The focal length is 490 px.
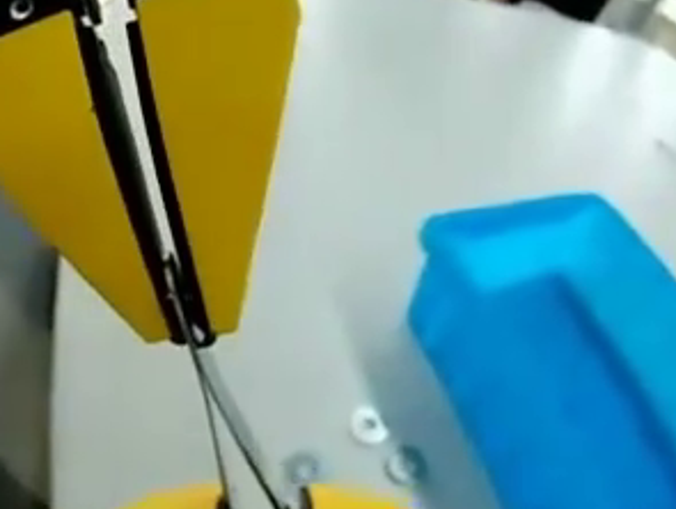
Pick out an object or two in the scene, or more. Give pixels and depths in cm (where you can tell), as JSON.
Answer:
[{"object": "tweezers", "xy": [232, 423]}, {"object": "blue container", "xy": [590, 390], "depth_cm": 20.5}, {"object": "washers", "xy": [370, 427], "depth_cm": 18.1}]

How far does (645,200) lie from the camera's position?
1.151 feet

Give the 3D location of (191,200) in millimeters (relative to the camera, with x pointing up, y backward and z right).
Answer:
(7, -58, -18)

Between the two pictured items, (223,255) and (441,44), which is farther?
(441,44)

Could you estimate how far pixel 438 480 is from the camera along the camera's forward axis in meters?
0.169

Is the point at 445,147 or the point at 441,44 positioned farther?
the point at 441,44

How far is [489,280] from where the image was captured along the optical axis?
23.0 centimetres

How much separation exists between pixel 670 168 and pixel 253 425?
0.473m

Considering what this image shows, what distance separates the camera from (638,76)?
2.124 feet

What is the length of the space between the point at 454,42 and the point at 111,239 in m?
0.574

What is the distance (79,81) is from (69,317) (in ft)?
0.559

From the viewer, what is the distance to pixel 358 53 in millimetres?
455

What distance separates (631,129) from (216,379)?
1.661ft

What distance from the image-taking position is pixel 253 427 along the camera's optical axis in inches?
6.79

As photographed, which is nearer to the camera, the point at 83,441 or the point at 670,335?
the point at 83,441

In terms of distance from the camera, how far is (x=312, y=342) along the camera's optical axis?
0.674 ft

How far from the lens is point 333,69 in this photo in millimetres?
415

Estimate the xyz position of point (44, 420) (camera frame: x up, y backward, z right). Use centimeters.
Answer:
(-7.4, -17.5, -12.5)
